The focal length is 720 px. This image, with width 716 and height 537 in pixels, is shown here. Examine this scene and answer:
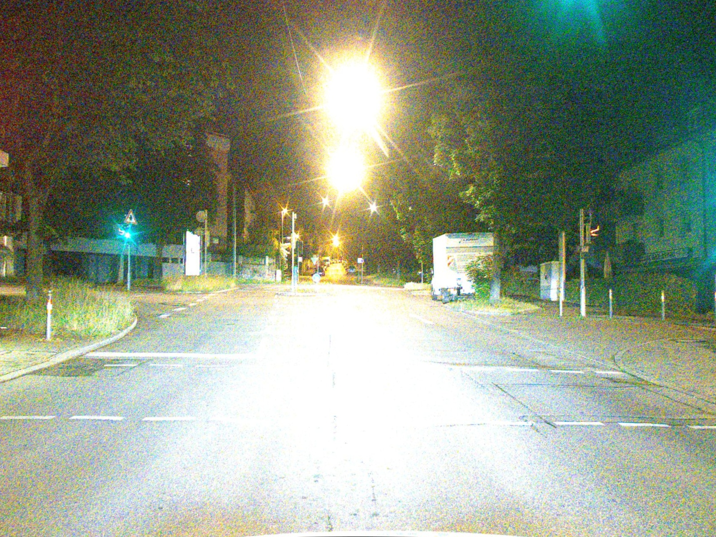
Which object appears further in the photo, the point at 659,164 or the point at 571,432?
the point at 659,164

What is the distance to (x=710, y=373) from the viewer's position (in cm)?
1088

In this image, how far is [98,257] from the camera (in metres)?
61.0

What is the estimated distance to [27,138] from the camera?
19.4 meters

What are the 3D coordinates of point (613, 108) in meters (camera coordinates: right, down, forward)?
(9.42, -5.63, 26.68)

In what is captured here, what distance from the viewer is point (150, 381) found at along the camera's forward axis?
976 centimetres

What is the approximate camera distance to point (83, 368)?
1094 cm

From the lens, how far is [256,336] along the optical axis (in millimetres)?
16069

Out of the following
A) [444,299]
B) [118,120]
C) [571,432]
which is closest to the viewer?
[571,432]

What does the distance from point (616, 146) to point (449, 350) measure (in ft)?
62.0

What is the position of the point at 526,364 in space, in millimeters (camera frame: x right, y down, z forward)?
(2833, 1529, 12174)

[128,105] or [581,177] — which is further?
[581,177]

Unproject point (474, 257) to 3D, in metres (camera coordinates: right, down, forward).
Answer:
(5.08, -0.45, 31.69)

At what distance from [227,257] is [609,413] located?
6248 centimetres

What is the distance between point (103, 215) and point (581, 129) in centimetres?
2965

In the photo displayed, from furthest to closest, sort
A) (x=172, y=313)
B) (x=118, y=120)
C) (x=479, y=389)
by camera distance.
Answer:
(x=172, y=313) > (x=118, y=120) > (x=479, y=389)

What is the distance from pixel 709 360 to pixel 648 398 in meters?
3.88

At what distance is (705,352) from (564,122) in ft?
44.8

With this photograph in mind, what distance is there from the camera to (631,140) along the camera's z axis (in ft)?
93.6

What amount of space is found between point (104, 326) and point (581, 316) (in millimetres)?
14480

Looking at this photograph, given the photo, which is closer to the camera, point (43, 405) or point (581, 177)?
point (43, 405)

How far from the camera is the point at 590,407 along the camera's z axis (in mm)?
8251

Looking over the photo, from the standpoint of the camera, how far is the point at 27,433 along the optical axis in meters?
6.75
